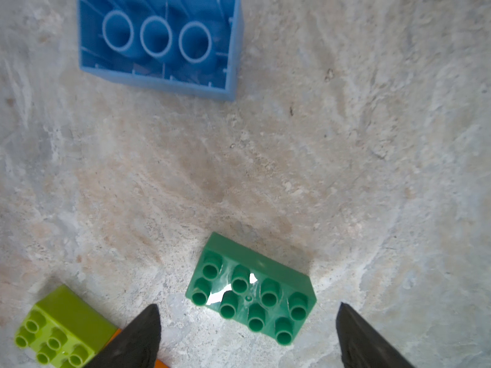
In the real world, the longest dimension of the dark green brick at (250, 293) is about 61 mm.
The table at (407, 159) has a depth from the camera of 105 mm.
The actual distance between the dark green brick at (250, 293) and the blue brick at (157, 47) is close to 116 mm.
As far as I can tell, the dark green brick at (250, 293) is 108 mm from the camera.
